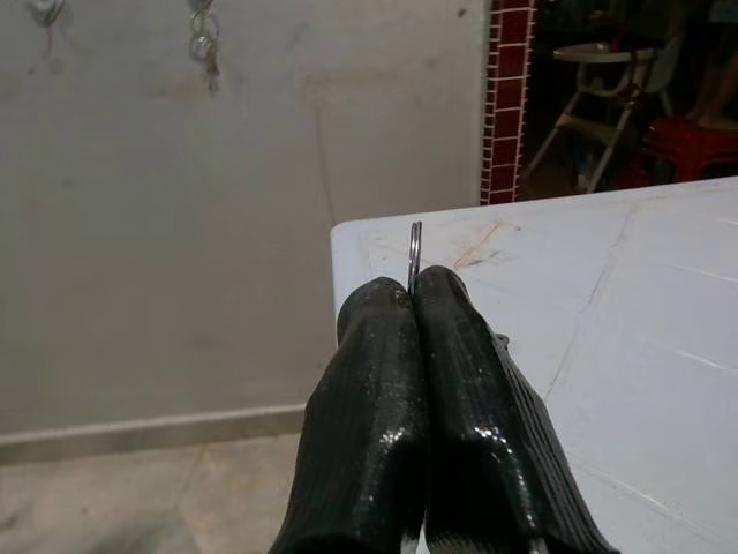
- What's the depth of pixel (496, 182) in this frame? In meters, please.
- 0.874 meters from the camera.
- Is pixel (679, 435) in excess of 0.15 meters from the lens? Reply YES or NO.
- YES.
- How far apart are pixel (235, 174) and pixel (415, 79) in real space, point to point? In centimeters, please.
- Looks like 36.8 centimeters.
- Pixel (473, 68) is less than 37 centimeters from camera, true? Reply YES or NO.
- NO.
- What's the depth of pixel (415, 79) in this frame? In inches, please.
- Pixel (415, 79) sits about 32.4 inches away.
